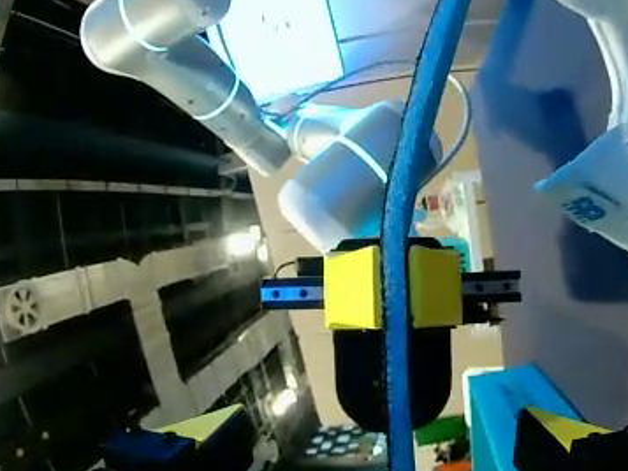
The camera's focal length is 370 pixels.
Work out how far point (134, 347) is from the camera's viewpoint. In feet, please. Leave out the unit.
Answer:
13.9
In this picture, how far from the camera is point (560, 187)? In feet, please. Leave out the unit.
Answer:
0.3
If you stretched a string from point (134, 347) straight to point (314, 466), how long would it be? In feet, please. Leave out the unit.
Answer:
14.2
Straight-line distance, point (106, 144) to point (336, 180)? In feet, please. Leave out the unit.
Answer:
15.6
Please tell me the depth of point (336, 180) as seen from the camera. In feet, please. Leave out the unit.
Answer:
1.2
Can you see whether point (314, 466) or point (106, 144) is farther from the camera?
Answer:
point (314, 466)
